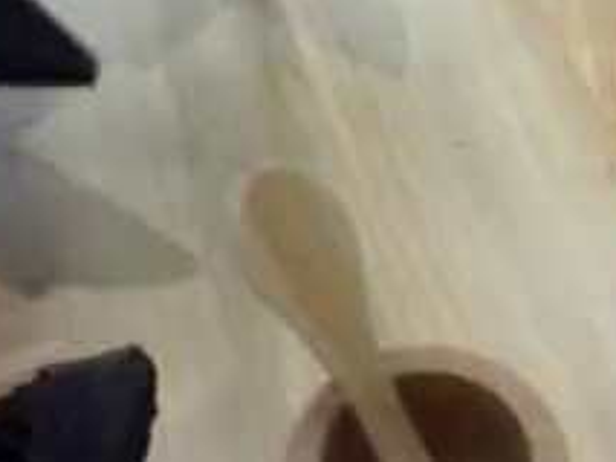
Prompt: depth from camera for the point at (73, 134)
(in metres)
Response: 0.372 metres.

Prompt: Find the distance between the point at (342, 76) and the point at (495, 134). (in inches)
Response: 2.4 inches.

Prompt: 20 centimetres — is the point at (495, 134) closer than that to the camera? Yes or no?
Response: No.

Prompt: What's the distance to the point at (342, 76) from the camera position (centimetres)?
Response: 37.4 centimetres.

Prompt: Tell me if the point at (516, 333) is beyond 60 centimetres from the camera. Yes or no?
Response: No.

